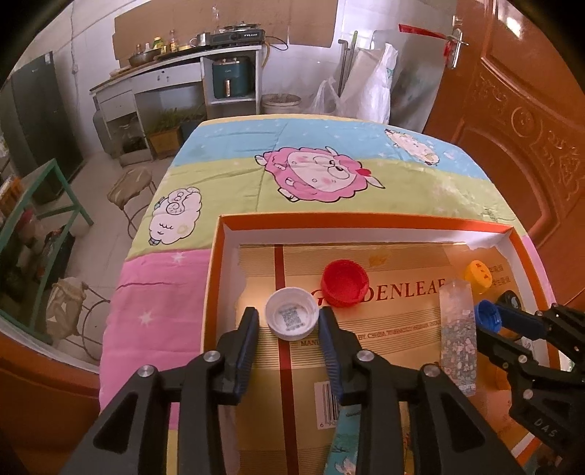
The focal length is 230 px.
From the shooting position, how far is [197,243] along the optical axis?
164mm

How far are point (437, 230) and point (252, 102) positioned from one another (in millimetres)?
1464

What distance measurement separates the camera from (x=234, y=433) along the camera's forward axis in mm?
89

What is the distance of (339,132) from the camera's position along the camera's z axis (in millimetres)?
290

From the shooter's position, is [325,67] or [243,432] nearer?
[243,432]

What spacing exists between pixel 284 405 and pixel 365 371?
0.059m

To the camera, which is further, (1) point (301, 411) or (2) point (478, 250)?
(2) point (478, 250)

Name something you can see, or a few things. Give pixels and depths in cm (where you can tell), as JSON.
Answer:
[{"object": "blue cap", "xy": [486, 316]}, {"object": "red cap", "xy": [344, 283], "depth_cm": 14.0}, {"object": "wooden door", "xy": [529, 128]}, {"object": "white cap", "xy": [291, 318], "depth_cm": 12.7}, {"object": "orange-rimmed cardboard box", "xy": [365, 221], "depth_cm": 14.7}]

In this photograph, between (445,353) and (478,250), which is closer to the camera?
(445,353)

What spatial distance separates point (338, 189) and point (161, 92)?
1776 millimetres

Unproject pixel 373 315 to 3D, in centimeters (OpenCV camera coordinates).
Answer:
(5.3, 3.9, 13.4)

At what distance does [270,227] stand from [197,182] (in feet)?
0.389

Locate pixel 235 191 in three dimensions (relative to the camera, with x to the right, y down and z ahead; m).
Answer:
(-0.052, -0.060, 0.201)

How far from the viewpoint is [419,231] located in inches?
6.22

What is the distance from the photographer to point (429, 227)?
15.5 cm

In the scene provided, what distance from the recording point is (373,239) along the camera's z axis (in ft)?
0.531

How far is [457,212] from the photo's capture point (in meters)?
0.207

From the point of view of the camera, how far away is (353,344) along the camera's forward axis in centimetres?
8.4
